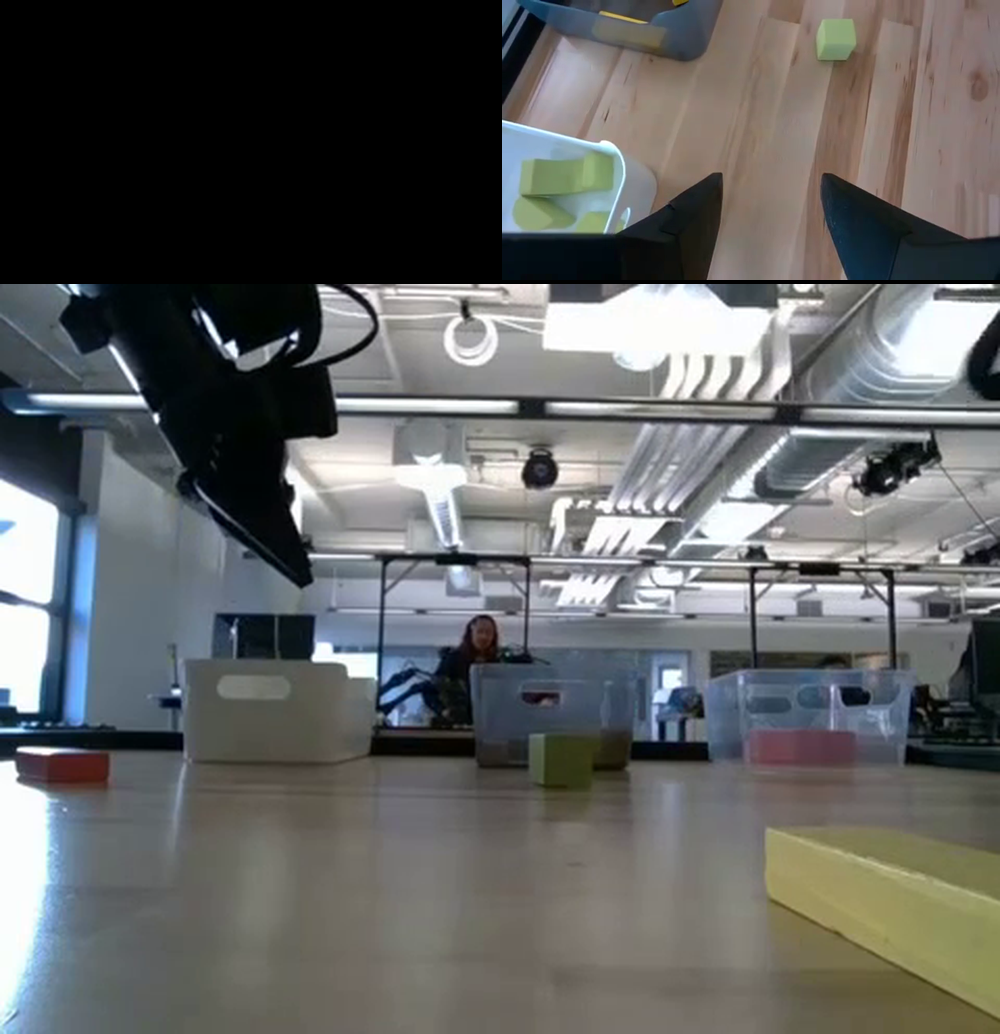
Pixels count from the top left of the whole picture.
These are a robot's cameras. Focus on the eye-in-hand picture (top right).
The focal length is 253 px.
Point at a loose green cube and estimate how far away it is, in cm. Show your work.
Pixel: (837, 39)
Opposite edges: (836, 19), (836, 60)
Span in the image = 60 - 19 = 41 px
Actual span ≈ 3.9 cm
Depth = focal length × actual span / span in the image = 253 × 3.9 / 41 = 24.1 cm
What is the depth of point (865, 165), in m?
0.243
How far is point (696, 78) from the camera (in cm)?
26.4
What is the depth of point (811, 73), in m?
0.266
